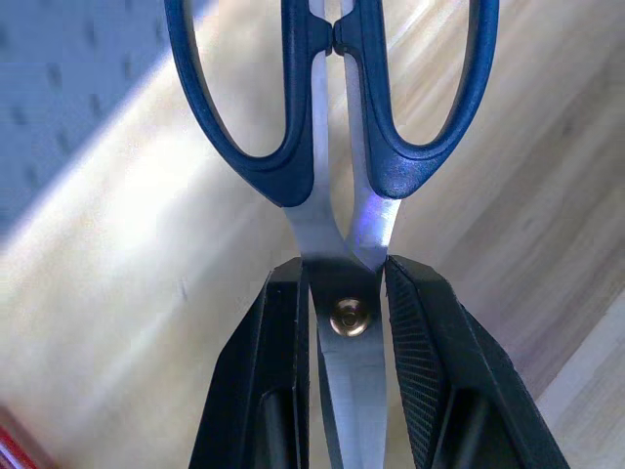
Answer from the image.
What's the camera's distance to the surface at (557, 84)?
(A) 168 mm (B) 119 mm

A

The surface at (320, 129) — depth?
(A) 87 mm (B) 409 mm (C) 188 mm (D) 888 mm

A

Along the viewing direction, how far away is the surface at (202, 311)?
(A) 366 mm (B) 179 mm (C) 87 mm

B

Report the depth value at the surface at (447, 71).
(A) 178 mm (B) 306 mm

A

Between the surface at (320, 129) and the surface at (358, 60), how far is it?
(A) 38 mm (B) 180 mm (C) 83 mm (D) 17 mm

D

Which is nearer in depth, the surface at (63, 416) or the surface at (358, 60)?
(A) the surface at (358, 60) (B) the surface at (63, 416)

A

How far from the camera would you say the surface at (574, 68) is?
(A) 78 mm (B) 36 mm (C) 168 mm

C

